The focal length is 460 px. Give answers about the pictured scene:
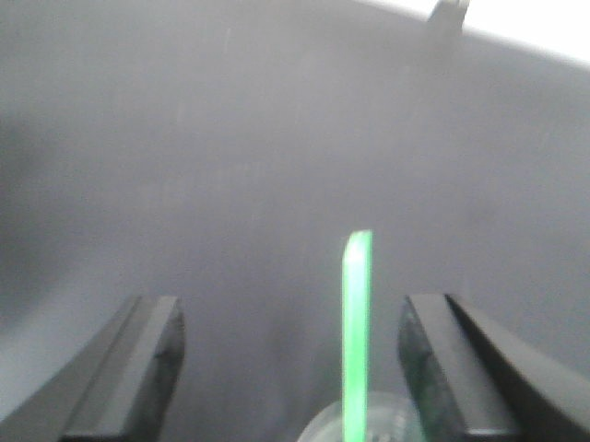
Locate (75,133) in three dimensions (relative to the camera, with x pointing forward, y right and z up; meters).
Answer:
(0.270, -0.129, 0.043)

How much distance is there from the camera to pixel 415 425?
13.0cm

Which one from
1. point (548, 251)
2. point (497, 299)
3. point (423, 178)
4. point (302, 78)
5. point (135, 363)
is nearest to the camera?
point (135, 363)

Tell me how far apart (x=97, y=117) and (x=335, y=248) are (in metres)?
0.169

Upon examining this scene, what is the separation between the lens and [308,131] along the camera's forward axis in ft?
0.946

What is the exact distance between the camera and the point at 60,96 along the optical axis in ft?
0.958

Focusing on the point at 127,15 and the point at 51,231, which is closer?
the point at 51,231

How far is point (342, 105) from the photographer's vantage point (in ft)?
1.013

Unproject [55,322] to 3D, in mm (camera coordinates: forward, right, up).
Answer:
(194, -100, -49)

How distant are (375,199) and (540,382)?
185 millimetres

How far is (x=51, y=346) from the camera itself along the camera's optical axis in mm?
187

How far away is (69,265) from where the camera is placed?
8.36 inches

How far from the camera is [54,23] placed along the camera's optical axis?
347 mm

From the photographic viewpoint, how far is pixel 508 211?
0.256 metres

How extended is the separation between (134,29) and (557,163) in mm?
313

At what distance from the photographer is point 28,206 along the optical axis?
0.233 m

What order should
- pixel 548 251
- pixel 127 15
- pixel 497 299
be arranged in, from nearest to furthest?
pixel 497 299 < pixel 548 251 < pixel 127 15

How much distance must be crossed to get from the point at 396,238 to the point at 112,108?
0.629ft

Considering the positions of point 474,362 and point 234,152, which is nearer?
point 474,362

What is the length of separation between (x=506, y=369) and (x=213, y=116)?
244 mm

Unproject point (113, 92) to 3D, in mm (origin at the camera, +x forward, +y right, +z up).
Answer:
(298, -117, 74)

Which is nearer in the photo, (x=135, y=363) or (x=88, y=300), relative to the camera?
(x=135, y=363)

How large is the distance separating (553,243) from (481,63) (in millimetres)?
172
